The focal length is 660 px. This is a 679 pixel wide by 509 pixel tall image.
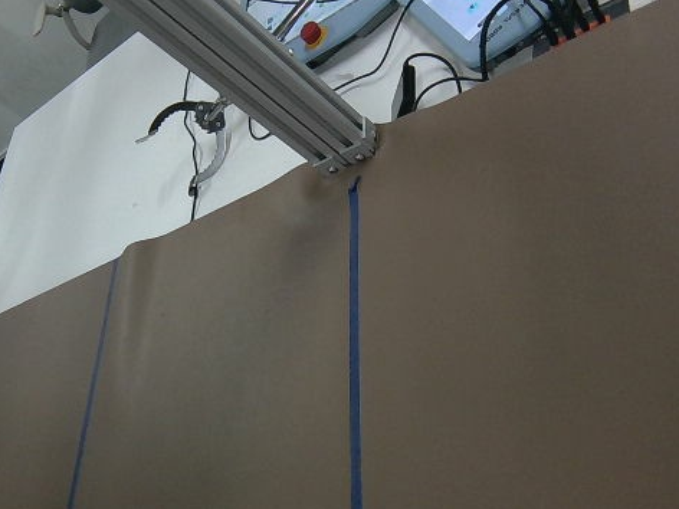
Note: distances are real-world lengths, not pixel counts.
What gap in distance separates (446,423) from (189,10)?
35.6cm

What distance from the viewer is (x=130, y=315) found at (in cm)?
80.0

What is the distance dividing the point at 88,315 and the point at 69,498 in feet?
0.78

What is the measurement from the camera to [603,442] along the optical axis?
1.342 feet

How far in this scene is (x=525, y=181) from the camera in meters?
0.52

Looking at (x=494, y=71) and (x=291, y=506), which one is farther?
(x=494, y=71)

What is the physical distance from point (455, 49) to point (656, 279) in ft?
1.31

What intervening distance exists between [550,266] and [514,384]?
0.09 m

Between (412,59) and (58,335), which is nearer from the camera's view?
(412,59)

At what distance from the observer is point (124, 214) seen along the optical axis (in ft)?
3.74

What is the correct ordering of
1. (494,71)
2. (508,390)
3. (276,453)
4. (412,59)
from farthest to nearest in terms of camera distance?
(412,59)
(494,71)
(276,453)
(508,390)

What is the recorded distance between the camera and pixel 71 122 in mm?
1462

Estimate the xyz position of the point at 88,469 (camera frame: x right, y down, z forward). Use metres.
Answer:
(-0.281, 0.241, 0.731)

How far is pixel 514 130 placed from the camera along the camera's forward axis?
21.56 inches

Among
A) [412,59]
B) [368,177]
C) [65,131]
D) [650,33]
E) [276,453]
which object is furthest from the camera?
[65,131]

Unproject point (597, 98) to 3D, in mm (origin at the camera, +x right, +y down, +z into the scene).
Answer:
(194, -117, 510)

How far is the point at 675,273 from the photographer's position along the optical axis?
423 mm

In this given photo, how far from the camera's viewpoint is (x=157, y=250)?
81.8 centimetres

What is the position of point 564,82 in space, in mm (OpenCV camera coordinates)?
(178, -136, 535)

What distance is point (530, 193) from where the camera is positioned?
51.3 centimetres

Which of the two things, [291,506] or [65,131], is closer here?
[291,506]

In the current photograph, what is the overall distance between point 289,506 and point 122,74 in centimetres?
111.2

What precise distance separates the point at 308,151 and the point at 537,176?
21.8 centimetres
